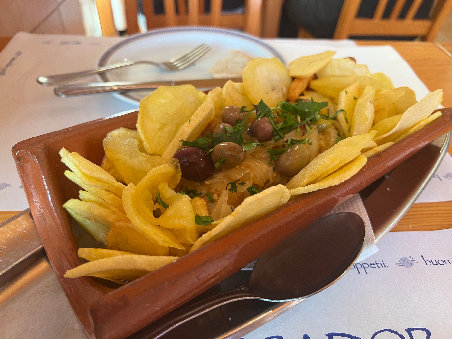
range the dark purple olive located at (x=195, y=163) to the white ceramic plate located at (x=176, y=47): 0.300 meters
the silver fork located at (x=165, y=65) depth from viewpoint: 0.418 meters
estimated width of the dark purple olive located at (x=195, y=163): 0.020 meters
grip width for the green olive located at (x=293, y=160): 0.015 meters
